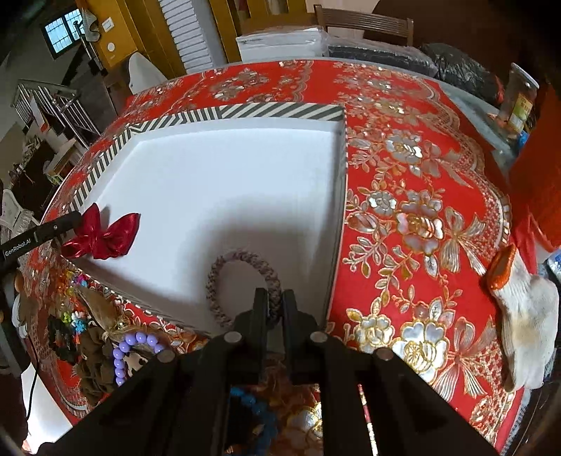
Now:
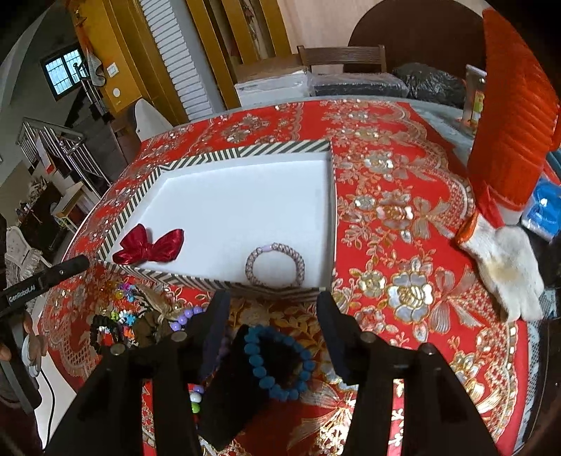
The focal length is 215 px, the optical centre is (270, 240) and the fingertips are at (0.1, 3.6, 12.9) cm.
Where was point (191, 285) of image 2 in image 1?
[134, 302]
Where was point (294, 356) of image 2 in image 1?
[254, 419]
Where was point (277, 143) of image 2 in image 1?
[273, 103]
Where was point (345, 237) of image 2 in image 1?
[349, 255]
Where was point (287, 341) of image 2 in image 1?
[246, 401]
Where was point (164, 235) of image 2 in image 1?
[118, 220]
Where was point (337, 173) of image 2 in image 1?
[349, 153]
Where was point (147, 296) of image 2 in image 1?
[89, 307]
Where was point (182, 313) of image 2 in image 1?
[124, 337]
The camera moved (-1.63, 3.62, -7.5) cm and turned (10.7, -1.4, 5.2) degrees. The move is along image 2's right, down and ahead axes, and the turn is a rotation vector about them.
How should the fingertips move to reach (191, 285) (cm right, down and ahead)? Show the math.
Match in image 1: (134, 302)
Lens distortion: too large to triangulate
Estimated depth ~ 20.3 cm
Right of the camera ~ -8.0 cm
Down from the camera ~ 4.6 cm
From the fingertips = (right, down, depth) - fingertips = (-8.0, 4.6, 20.3) - (0.1, 3.6, 12.9) = (-8.1, 1.0, 7.4) cm
Between the fingers? no
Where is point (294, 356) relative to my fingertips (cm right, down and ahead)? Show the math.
Match in image 1: (254, 419)
Lens distortion: too large to triangulate
Estimated depth ~ 14.8 cm
Right of the camera ~ 1.8 cm
Down from the camera ~ 9.0 cm
From the fingertips = (right, down, depth) - fingertips = (1.8, 9.0, 14.8) - (0.1, 3.6, 12.9) = (1.7, 5.4, 1.9) cm
Between the fingers? no
